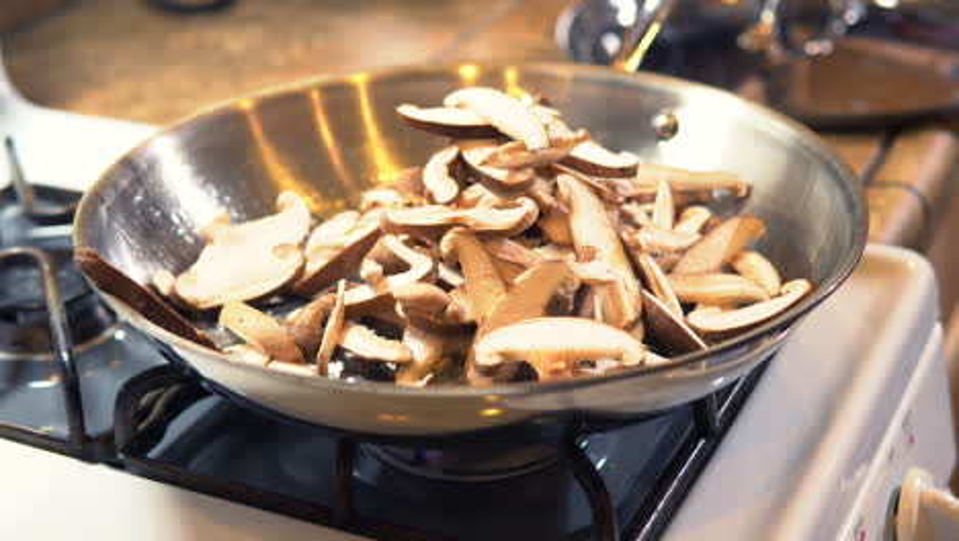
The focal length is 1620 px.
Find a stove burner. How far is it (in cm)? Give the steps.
Pixel: (468, 460)
Opposite edges: (367, 451), (558, 458)
Size in the image = √((558 − 367)² + (458 − 451)²) = 191 px
Real size ≈ 6.8 cm
Depth = focal length × real size / size in the image = 1620 × 6.8 / 191 = 57.7 cm
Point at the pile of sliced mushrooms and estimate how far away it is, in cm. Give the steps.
Pixel: (492, 261)
Opposite edges: (154, 285), (806, 279)
Size in the image = √((806 − 154)² + (285 − 279)²) = 652 px
Real size ≈ 23.9 cm
Depth = focal length × real size / size in the image = 1620 × 23.9 / 652 = 59.4 cm
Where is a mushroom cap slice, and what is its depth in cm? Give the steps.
Pixel: (556, 345)
Opposite edges: (474, 347), (642, 345)
Size in the image = √((642 − 474)² + (347 − 345)²) = 168 px
Real size ≈ 5.5 cm
Depth = focal length × real size / size in the image = 1620 × 5.5 / 168 = 53.0 cm
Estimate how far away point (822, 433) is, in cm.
58.8
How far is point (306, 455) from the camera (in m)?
0.59
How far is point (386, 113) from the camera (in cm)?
73.3
